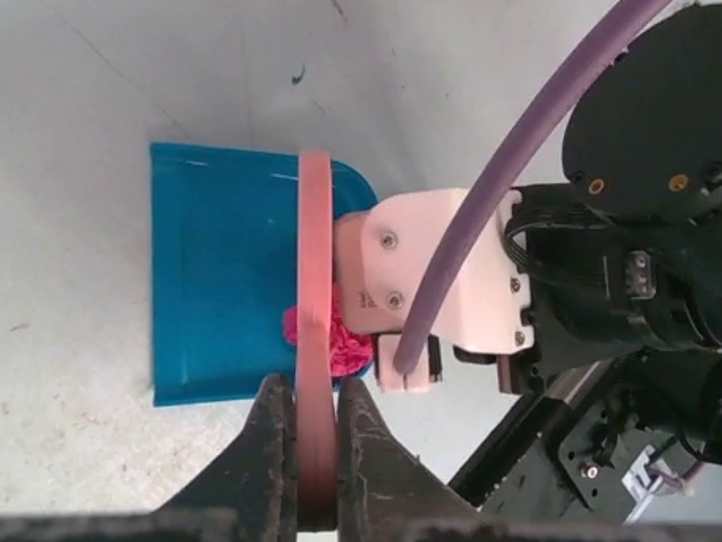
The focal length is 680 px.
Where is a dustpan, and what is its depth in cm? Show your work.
Location: (225, 190)
Edge pixels: (224, 149), (224, 398)
Span in pixels = 398 - 149 = 249 px
Real span: about 12.8 cm
Distance = focal length * real span / span in pixels = 680 * 12.8 / 249 = 35.0 cm
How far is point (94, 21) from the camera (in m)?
0.308
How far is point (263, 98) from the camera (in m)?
0.350
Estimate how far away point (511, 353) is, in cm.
24.4
